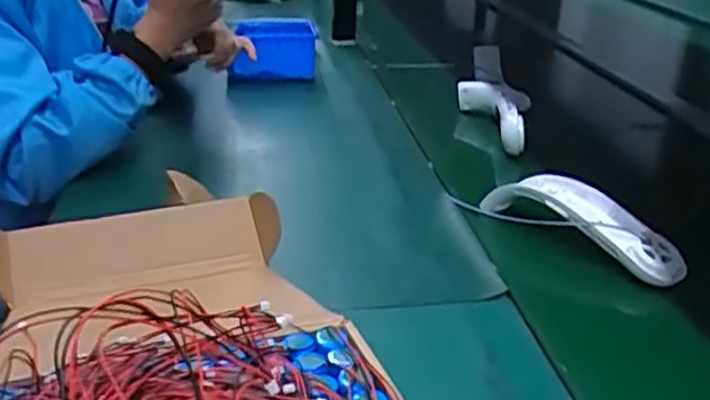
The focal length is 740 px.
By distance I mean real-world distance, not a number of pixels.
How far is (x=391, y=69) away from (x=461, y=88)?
0.22 meters

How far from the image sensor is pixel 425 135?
104.9 centimetres

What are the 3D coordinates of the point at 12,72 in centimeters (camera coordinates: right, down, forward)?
(-33.4, -12.4, 72.2)

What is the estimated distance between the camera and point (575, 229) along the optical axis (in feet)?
2.11

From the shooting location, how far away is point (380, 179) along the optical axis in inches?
32.04

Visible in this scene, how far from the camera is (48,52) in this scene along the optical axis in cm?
77.0

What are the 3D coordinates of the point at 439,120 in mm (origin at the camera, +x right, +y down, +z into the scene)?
(121, -113, 1056)

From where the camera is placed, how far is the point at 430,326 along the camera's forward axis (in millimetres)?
555

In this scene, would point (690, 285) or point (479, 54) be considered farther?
point (690, 285)

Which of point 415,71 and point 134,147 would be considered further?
point 415,71

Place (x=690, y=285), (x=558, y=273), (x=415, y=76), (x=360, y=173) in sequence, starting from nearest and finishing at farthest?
(x=558, y=273)
(x=360, y=173)
(x=415, y=76)
(x=690, y=285)

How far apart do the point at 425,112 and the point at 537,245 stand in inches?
17.69

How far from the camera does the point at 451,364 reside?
52.1 cm

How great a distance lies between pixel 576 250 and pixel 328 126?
0.41 meters

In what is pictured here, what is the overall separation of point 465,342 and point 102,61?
0.49 meters

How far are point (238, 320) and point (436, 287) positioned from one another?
0.28 meters

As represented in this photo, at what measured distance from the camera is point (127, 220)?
611mm

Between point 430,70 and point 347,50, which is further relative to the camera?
point 347,50

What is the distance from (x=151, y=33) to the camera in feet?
2.98

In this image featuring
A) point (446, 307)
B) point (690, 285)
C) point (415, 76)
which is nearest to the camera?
point (446, 307)

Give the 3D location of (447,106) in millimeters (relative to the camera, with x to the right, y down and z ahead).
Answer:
(134, -135, 1067)

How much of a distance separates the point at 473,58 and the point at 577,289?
61.6 centimetres

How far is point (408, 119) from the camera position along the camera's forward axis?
107.4cm
